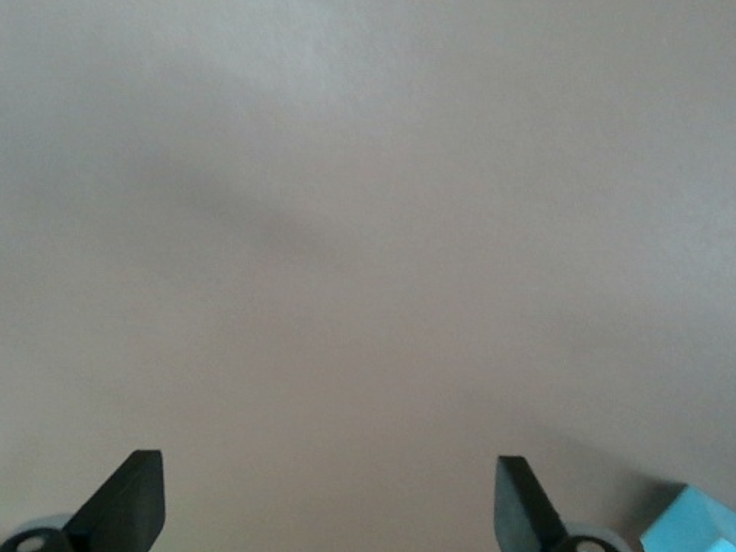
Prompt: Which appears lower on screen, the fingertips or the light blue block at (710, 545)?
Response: The light blue block at (710, 545)

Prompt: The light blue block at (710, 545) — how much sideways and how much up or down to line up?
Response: Right: 234 mm, then down: 133 mm

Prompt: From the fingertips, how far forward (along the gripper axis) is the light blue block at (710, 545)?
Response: 189 mm

